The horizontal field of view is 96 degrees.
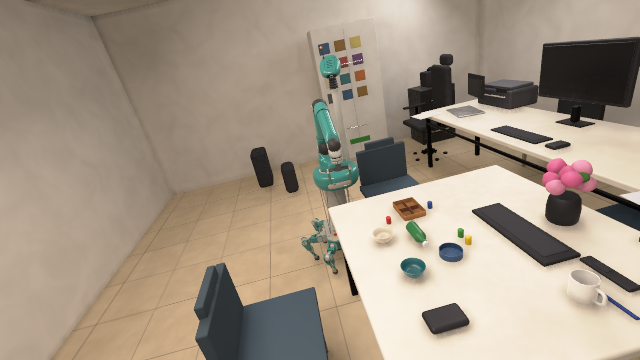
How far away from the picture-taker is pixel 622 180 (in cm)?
154.5

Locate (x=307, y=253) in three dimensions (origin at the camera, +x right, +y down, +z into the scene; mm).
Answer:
(-118, 691, 2735)

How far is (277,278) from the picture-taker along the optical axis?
98.69 inches

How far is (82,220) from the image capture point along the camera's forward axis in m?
2.848

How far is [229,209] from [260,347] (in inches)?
109.10

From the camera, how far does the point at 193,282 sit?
269.2 centimetres

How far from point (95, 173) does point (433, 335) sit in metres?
3.652

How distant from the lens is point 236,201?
4.146 metres

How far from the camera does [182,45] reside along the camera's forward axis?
4115 mm

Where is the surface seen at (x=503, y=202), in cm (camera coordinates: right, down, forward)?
(100.0, 12.3, 158.5)

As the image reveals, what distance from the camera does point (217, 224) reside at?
363.1 cm

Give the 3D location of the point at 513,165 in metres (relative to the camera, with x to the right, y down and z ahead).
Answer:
(2.294, -0.172, 3.448)

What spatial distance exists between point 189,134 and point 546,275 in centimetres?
466.4

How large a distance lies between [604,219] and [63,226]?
3.828 m

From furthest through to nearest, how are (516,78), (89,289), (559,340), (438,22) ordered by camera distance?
(438,22) > (516,78) > (89,289) > (559,340)

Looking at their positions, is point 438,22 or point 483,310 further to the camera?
point 438,22

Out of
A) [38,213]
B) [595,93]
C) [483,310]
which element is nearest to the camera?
[483,310]

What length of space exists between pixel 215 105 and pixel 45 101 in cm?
202.4

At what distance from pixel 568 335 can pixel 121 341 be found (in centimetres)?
274.9

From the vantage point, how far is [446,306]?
1043 millimetres

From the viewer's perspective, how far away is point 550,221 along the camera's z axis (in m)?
1.360

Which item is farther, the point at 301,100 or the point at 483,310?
the point at 301,100

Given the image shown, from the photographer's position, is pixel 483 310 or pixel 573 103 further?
pixel 573 103
